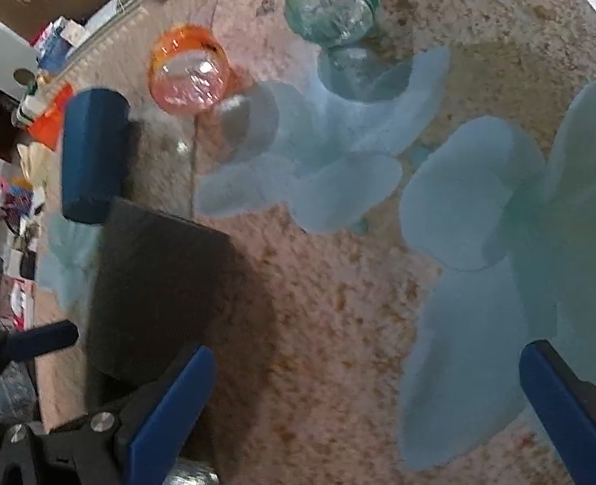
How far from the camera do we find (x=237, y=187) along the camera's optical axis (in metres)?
0.247

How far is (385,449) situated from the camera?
162mm

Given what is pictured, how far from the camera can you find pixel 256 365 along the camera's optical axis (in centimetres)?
20.8

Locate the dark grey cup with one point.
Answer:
[154,285]

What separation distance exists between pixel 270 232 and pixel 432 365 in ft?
0.403

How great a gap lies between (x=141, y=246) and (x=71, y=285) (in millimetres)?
235

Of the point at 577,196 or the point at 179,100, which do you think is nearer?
the point at 577,196

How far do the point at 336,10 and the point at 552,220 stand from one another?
18.3cm

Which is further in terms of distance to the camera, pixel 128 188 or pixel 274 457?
pixel 128 188

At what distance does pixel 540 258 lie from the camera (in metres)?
0.148

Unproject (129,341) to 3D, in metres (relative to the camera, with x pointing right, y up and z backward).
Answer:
(-0.092, -0.051, -0.175)

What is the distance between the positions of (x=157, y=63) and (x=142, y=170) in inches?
4.22

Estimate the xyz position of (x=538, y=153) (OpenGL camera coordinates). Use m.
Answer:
(0.126, 0.049, -0.159)

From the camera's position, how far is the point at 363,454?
16.7cm

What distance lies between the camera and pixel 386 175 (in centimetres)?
19.8

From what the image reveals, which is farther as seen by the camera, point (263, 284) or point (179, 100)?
point (179, 100)

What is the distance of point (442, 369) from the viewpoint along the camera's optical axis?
16.0 cm

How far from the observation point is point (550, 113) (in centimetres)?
15.9
